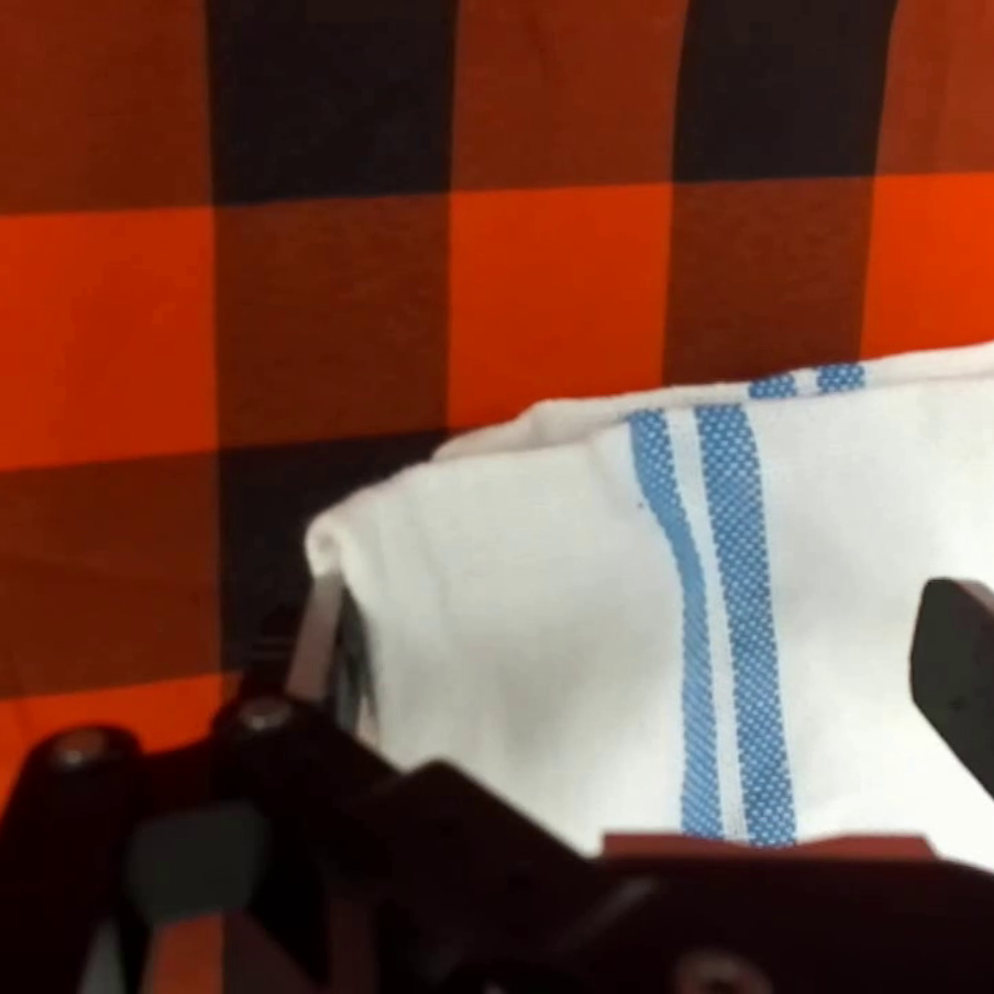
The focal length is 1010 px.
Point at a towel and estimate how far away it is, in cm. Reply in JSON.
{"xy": [645, 563], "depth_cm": 18.1}
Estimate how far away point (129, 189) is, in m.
0.162
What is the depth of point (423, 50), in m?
0.166
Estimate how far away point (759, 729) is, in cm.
19.2
